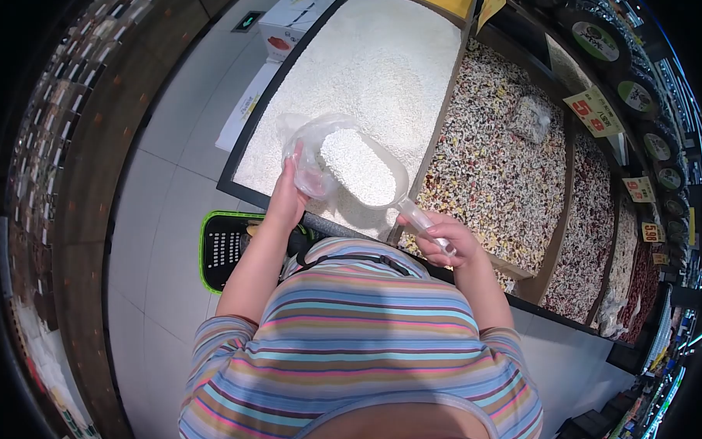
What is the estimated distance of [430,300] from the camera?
259mm

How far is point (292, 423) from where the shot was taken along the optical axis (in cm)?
12.3

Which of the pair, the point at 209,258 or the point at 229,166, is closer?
the point at 229,166

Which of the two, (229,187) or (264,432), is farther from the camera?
(229,187)

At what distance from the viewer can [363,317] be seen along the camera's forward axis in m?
0.233

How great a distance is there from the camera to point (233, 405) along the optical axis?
5.26 inches

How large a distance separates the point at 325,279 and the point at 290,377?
122 mm

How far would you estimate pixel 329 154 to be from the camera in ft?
1.282

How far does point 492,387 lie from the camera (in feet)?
0.506

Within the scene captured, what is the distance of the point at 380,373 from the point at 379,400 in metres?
0.028

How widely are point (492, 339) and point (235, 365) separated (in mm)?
344

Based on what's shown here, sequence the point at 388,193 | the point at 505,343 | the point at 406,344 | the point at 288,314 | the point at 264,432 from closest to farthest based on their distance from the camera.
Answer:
the point at 264,432 → the point at 406,344 → the point at 288,314 → the point at 505,343 → the point at 388,193

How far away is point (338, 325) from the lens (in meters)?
0.221

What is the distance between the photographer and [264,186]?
48.6cm

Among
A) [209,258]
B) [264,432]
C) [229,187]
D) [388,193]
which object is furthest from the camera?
[209,258]

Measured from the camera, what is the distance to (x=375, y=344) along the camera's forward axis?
200mm

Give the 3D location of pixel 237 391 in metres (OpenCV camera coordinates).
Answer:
(-0.097, 0.145, 0.145)

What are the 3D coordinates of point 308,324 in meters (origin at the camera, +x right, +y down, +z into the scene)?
(-0.044, 0.106, 0.221)

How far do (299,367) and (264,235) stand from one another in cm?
23.3

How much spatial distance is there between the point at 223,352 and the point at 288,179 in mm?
265

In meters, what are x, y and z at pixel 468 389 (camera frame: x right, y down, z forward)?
(0.103, 0.147, 0.149)

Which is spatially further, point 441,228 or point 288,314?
point 441,228

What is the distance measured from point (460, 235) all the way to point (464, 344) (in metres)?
0.168
